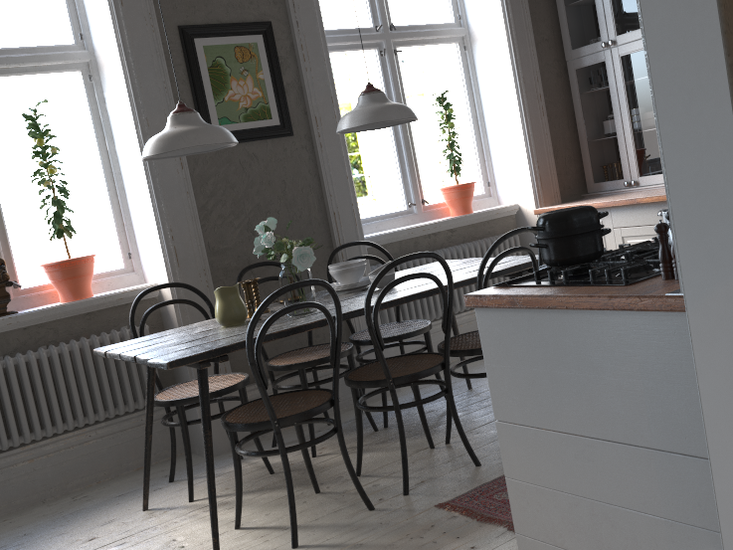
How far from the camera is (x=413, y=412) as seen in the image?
459 centimetres

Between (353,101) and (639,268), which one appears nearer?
(639,268)

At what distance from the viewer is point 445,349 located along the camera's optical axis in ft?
11.6

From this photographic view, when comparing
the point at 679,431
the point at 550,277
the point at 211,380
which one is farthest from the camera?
the point at 211,380

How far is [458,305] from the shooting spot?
18.2ft

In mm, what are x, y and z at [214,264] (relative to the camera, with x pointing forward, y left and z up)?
(4603, 777, 56)

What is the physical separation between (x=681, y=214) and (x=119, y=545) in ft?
8.84

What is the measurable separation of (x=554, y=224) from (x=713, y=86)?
2.53 ft

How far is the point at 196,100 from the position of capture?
4555mm

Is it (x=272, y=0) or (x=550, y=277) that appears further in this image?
(x=272, y=0)

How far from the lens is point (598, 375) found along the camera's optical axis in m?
2.03

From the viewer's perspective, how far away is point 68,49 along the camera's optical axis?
464cm

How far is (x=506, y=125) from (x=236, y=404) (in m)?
2.62

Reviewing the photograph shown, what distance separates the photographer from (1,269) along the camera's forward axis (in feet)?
14.1

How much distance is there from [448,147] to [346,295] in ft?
6.98

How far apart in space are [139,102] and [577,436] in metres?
3.04

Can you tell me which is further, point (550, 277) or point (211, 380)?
point (211, 380)

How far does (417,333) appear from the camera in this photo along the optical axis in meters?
4.41

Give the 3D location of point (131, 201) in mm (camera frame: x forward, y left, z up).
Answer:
(4683, 1211, 382)

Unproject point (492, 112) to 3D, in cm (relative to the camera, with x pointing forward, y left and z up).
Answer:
(593, -86, 110)

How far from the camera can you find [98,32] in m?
4.54

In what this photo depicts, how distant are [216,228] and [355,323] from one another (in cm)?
96

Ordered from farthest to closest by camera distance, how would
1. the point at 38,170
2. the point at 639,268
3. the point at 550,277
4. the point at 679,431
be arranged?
the point at 38,170 > the point at 550,277 > the point at 639,268 > the point at 679,431
